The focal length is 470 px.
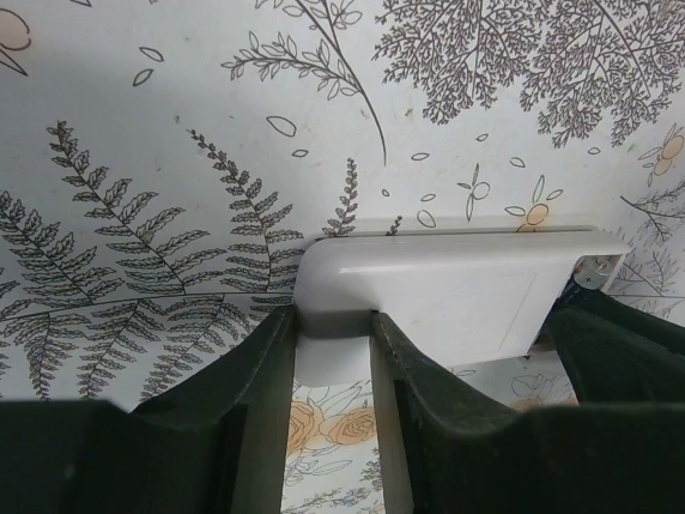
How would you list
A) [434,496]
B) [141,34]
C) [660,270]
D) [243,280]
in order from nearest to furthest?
[434,496] < [141,34] < [243,280] < [660,270]

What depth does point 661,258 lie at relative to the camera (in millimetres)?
224

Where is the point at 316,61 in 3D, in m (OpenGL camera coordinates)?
(-0.006, 0.047, -0.114)

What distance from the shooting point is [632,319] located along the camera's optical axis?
0.18 meters

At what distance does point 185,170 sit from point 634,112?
0.492 feet

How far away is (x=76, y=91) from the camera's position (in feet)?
0.33

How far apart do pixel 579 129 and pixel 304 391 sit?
0.14 meters

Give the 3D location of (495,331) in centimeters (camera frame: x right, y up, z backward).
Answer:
(5.7, -2.8, -17.6)

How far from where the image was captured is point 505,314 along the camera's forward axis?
0.17m

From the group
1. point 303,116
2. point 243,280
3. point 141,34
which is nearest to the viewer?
point 141,34

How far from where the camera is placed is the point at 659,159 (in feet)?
0.60

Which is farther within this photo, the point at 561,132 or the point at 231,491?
the point at 561,132

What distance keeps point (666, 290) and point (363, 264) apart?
19.6 cm

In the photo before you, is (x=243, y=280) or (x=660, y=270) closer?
(x=243, y=280)

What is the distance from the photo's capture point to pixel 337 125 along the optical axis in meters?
0.12

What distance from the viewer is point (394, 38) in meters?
0.12

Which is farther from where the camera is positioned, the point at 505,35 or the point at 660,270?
the point at 660,270

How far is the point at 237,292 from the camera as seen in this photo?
0.475 ft

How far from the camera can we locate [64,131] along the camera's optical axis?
0.10 m

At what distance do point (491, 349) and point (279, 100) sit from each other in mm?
124

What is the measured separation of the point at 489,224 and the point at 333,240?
0.06m

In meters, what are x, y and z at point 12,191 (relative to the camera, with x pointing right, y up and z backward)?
(-0.075, 0.015, -0.105)
